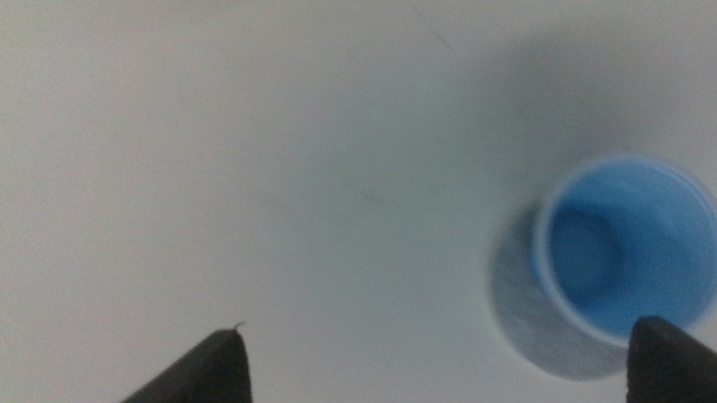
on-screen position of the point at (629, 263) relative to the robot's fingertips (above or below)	Above.
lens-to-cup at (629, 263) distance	27.9 cm.
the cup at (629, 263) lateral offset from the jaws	8.9 cm right.
